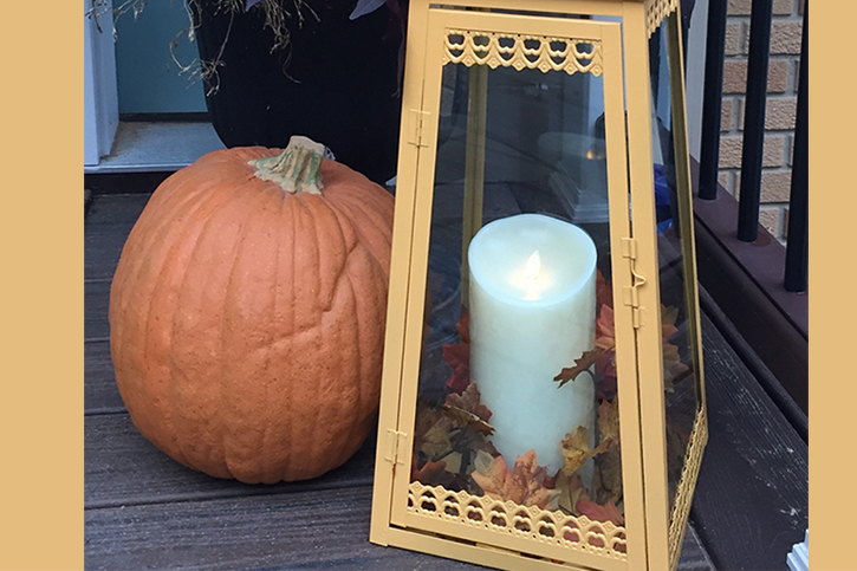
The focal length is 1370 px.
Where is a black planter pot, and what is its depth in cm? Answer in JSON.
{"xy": [309, 77], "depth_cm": 118.7}
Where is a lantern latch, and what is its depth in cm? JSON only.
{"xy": [635, 281], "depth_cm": 88.9}
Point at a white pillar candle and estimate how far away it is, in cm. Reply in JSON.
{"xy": [533, 332], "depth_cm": 92.2}
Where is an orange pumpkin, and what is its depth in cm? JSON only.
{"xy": [254, 313], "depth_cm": 95.8}
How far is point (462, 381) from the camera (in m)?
0.952
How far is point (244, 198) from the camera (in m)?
0.989
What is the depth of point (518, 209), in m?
0.933
